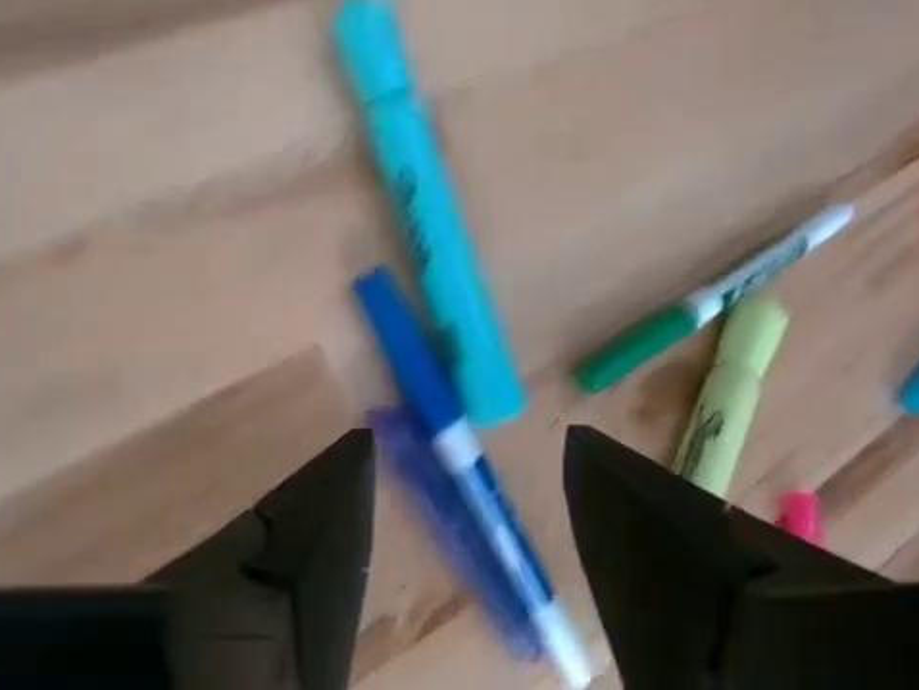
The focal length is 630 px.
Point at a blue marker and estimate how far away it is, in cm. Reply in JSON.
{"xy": [412, 168], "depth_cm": 17.1}
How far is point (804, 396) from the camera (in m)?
0.238
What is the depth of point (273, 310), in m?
0.169
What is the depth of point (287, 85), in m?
0.175
